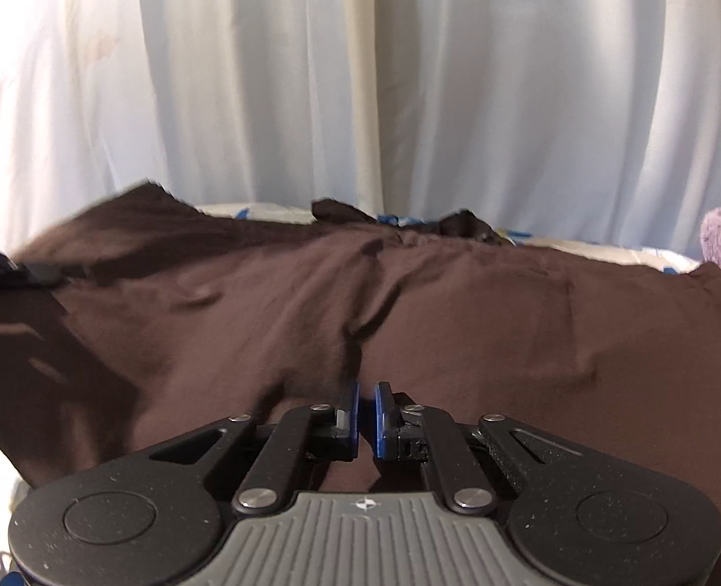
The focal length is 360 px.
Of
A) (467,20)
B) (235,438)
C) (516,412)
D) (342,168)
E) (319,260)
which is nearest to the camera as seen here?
(235,438)

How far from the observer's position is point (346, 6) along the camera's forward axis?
395mm

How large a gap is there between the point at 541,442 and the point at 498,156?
56.8 cm

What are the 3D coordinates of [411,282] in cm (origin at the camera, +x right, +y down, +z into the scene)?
(3.3, -0.7, 23.1)

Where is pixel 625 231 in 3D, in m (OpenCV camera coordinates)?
(0.454, -0.112, 0.500)

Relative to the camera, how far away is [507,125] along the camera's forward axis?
0.51m

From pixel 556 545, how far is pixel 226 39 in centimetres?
64.7

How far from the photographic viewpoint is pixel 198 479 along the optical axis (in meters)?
0.06

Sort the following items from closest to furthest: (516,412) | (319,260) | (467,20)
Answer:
(516,412), (319,260), (467,20)

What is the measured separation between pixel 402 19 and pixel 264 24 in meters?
0.21

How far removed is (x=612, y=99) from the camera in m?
0.41

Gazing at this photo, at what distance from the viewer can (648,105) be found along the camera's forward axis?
0.38 m

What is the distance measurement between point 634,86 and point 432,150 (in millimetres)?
367

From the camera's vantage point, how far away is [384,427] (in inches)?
3.79

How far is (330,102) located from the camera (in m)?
0.49

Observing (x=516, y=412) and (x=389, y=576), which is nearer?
(x=389, y=576)

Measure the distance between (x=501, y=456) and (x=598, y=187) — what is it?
1.962 feet

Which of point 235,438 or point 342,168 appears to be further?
point 342,168

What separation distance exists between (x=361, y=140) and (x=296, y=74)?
0.491ft

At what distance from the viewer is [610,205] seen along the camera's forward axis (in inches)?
19.55

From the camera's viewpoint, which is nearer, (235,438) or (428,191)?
(235,438)

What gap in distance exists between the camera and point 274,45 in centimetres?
45.2

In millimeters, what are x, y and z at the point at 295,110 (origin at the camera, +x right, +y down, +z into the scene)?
(-103, -286, 515)
